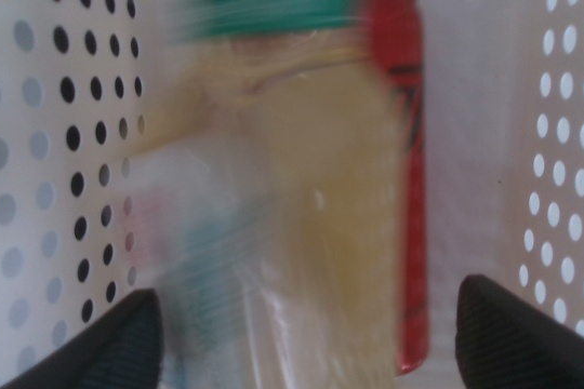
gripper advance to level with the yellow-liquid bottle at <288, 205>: 10.1 cm
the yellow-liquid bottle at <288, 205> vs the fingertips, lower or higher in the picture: higher
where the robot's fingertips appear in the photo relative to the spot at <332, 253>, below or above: below
